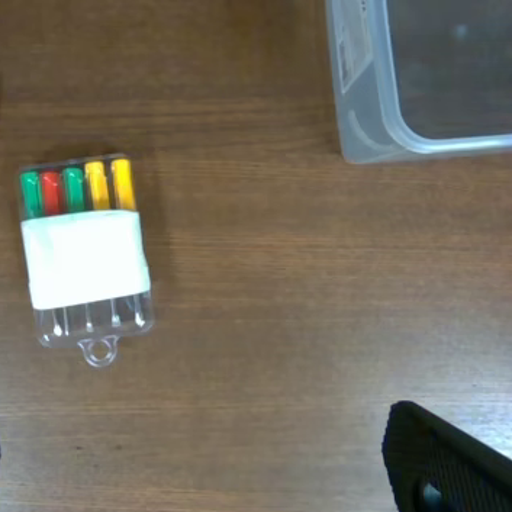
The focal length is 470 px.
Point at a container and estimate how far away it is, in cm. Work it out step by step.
Location: (81, 224)
Edge pixels: (72, 160), (100, 365)
Size in pixels = sqrt((100 - 72)^2 + (365 - 160)^2) = 207 px
Actual size ≈ 13.2 cm
Distance from the camera = focal length * actual size / size in pixels = 470 * 13.2 / 207 = 30.0 cm
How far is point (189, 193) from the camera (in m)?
0.306
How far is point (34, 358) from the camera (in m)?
0.307
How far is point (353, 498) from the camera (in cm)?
31.3
